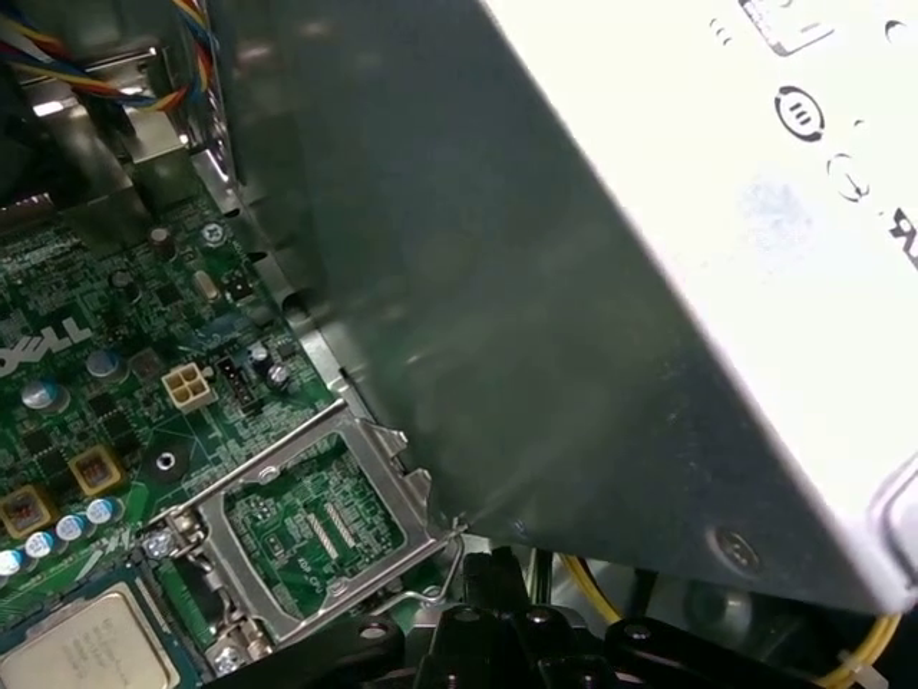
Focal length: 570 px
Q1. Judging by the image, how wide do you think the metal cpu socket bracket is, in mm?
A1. Best guess: 61 mm.

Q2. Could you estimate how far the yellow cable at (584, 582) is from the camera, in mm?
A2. Roughly 156 mm.

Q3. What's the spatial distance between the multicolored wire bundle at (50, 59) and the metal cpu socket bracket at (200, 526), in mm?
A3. The distance is about 121 mm.

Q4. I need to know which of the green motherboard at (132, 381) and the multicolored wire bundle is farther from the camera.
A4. the green motherboard

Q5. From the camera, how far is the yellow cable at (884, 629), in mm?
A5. 125 mm or so.

